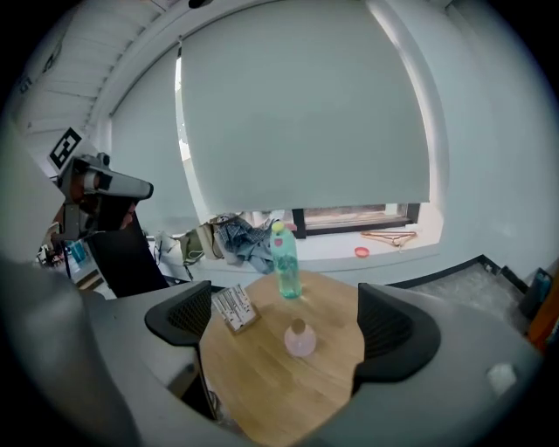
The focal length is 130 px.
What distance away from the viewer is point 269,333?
0.306 metres

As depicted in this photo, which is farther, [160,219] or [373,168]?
[160,219]

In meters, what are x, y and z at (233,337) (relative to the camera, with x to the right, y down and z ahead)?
(-0.138, 0.342, 0.296)

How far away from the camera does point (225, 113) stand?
28.13 inches

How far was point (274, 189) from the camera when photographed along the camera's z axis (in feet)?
2.762

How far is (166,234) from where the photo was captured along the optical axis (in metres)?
1.085

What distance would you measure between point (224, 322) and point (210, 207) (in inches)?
36.37

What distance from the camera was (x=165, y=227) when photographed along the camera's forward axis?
1185 millimetres

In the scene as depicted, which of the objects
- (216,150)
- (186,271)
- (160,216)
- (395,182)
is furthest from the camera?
(160,216)

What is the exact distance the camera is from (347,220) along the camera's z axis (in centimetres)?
100.8

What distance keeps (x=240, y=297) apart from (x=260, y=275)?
0.481 m

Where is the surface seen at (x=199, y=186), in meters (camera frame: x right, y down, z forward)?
(-0.685, -0.286, 0.987)

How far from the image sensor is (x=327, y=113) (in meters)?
0.605

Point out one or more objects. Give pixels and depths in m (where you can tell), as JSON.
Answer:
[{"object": "container", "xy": [299, 339]}, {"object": "box", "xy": [235, 307], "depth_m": 0.324}, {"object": "bottle", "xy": [284, 259], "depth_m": 0.358}]

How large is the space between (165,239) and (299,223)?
1.292 meters

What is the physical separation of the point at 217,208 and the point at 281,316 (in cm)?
93.3

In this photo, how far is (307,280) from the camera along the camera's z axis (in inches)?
19.10

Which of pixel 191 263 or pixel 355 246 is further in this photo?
pixel 191 263
